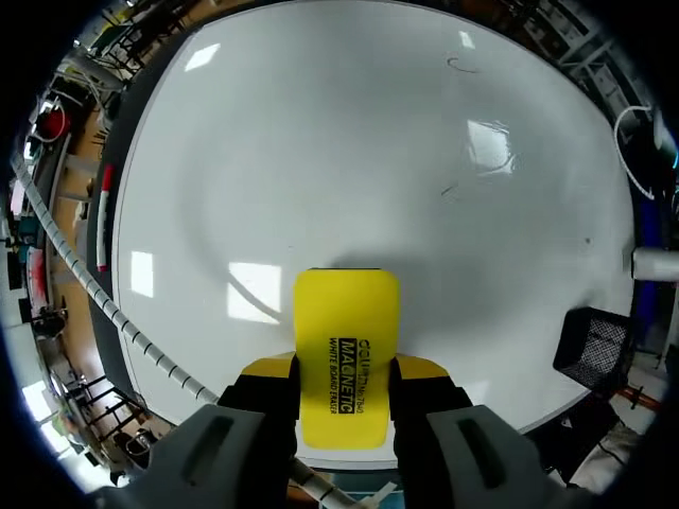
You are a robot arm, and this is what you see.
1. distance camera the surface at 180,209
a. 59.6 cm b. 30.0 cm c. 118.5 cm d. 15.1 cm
d
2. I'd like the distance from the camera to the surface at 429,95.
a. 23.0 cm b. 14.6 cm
b
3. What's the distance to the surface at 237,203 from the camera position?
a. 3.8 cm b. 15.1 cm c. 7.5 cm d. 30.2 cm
b
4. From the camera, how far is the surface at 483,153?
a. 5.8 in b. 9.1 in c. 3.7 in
a
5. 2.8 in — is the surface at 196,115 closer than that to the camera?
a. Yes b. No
b
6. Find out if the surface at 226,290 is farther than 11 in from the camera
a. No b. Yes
a
